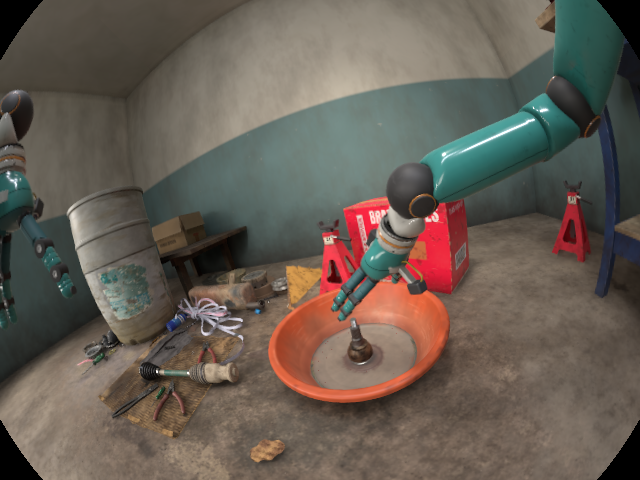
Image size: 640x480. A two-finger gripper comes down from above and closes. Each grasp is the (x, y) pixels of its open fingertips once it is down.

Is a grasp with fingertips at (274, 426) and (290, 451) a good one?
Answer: No

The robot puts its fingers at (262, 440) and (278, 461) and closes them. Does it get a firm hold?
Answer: Yes

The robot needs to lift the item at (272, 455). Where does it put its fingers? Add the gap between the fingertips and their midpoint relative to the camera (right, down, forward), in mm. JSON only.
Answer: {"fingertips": [[254, 442], [280, 460]], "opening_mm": 83, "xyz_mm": [-113, 444, 303]}

